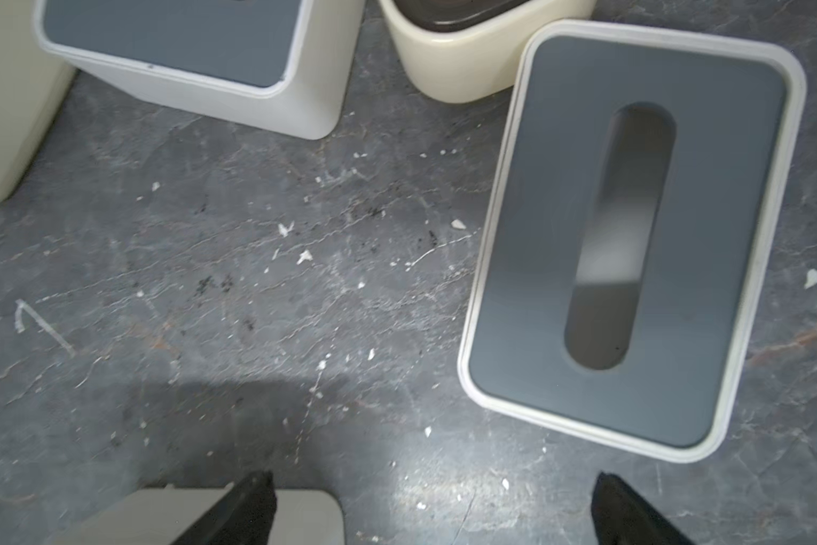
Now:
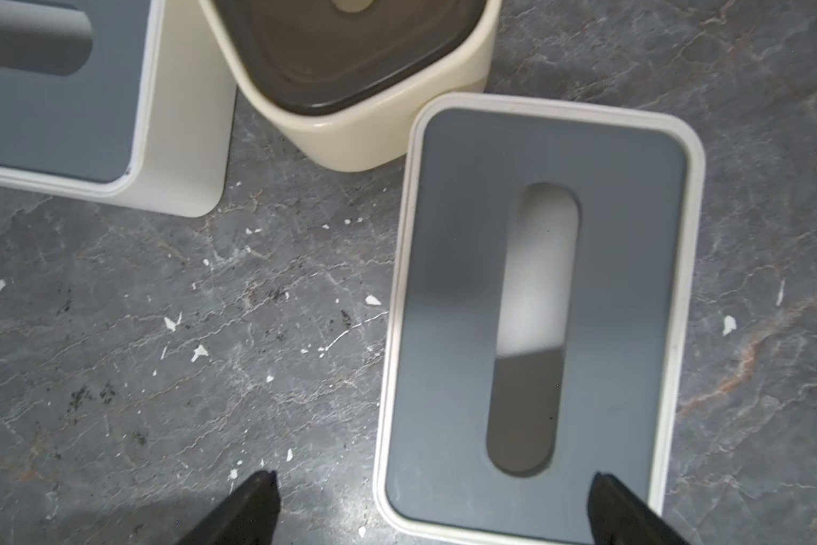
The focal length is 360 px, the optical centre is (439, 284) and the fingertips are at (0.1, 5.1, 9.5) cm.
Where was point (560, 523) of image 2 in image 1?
[627, 417]
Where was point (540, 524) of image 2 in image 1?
[609, 415]
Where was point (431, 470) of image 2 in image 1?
[512, 356]
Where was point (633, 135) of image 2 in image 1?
[733, 65]
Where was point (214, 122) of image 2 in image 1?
[341, 56]
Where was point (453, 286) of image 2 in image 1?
[546, 197]
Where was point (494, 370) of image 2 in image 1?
[574, 289]
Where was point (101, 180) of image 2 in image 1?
[260, 85]
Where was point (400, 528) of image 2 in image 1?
[478, 403]
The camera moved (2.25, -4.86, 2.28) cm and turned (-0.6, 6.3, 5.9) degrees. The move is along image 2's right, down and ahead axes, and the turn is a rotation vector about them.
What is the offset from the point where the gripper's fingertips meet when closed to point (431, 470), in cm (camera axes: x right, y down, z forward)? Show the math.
Same point in image 1: (512, 356)
Lens distortion: small
Without the rotation = (512, 356) rotated by (0.6, -6.3, -5.9) degrees = (478, 345)
Shift in y = 345 − 470 = -125 px
Pixels from centre = 345 − 284 = 61 px
Depth = (focal length × move down − pixels from centre × move ahead) / shift = (360 × (-4.86) − 61 × 2.28) / (-125) = (-1749.6 − 139.08) / (-125) = -1888.68 / (-125) = 15.1 cm
Right of the camera ≈ -0.3 cm
Down from the camera ≈ 7.3 cm
Offset = (right, down, depth) − fingertips = (-0.3, 7.3, 15.1) − (0.1, 5.1, 9.5) = (-0.4, 2.2, 5.6) cm
Between the fingers? no
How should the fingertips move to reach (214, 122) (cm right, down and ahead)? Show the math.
Same point in image 1: (341, 56)
Lens distortion: small, but non-square pixels can throw off triangulation
Depth by eye ≈ 20.1 cm
Right of the camera ≈ -12.5 cm
Down from the camera ≈ -8.5 cm
Offset = (right, down, depth) − fingertips = (-12.5, -8.5, 20.1) − (0.1, 5.1, 9.5) = (-12.6, -13.6, 10.6) cm
Between the fingers? no
